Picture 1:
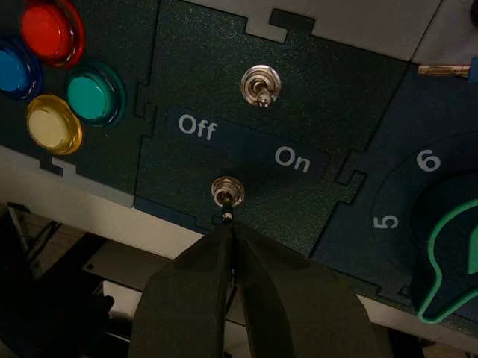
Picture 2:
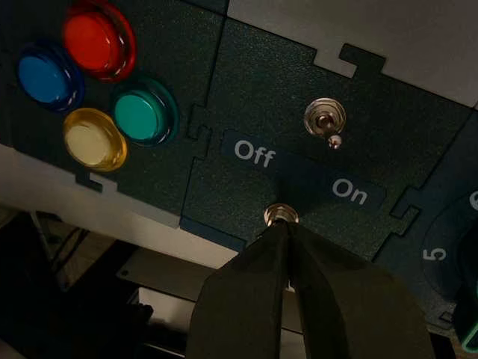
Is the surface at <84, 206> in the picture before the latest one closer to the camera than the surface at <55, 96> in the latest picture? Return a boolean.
false

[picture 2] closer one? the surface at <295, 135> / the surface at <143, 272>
surface at <295, 135>

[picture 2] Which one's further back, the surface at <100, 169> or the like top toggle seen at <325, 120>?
surface at <100, 169>

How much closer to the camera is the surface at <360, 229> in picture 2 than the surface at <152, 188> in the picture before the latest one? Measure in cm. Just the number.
2.3

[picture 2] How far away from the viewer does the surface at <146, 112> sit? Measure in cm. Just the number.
14.1

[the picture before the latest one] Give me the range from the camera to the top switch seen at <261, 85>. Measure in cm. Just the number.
12.8

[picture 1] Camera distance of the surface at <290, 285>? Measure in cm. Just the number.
8.1

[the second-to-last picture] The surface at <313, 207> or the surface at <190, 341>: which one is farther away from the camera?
surface at <313, 207>

